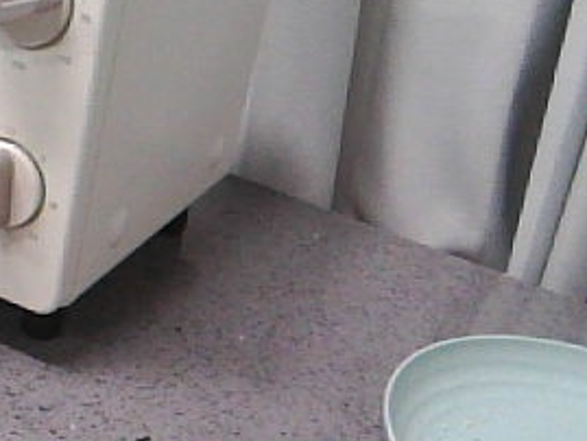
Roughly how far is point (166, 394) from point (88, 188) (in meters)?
0.097

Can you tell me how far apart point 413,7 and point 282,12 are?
0.076m

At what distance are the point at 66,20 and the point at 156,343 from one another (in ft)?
0.542

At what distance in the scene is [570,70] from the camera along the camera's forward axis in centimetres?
60.8

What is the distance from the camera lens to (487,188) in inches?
25.86

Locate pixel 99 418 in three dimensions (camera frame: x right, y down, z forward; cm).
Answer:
(-7.7, 7.9, 41.9)

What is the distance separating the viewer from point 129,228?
46.9cm

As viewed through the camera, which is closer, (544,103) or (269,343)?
(269,343)

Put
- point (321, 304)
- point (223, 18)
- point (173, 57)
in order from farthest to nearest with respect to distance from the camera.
point (321, 304), point (223, 18), point (173, 57)

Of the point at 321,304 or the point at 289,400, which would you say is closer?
the point at 289,400

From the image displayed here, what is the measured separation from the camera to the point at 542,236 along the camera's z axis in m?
0.642

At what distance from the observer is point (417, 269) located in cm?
62.7

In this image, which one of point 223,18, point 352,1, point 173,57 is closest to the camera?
point 173,57

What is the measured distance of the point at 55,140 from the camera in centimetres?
39.6

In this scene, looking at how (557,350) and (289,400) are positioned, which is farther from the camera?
(557,350)

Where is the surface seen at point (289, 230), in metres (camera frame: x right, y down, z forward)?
(-0.003, 0.006, 0.635)

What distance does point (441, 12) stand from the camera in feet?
2.105

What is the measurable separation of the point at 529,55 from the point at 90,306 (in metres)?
0.297

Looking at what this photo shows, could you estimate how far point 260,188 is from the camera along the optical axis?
2.245 ft

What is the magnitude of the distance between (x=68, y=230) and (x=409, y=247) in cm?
29.0

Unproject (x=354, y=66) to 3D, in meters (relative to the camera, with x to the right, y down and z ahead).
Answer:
(0.036, -0.093, 0.669)

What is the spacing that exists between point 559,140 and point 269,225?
0.167m

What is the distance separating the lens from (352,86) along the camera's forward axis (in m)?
0.673
